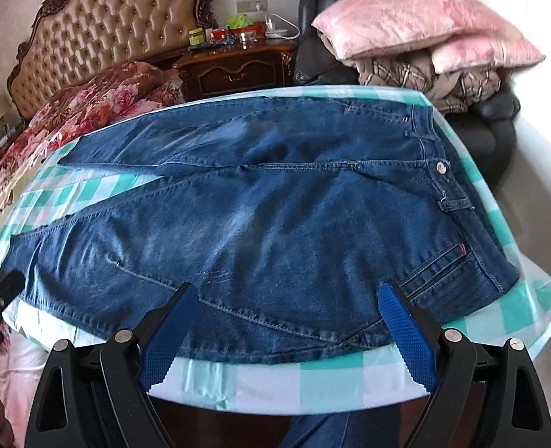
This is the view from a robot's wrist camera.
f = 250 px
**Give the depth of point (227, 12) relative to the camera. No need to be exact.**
1028 millimeters.

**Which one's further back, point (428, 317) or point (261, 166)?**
Point (261, 166).

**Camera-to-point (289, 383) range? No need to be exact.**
182 millimeters.

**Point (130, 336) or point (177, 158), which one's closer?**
Point (130, 336).

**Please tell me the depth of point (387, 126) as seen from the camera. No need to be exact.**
345 millimeters.

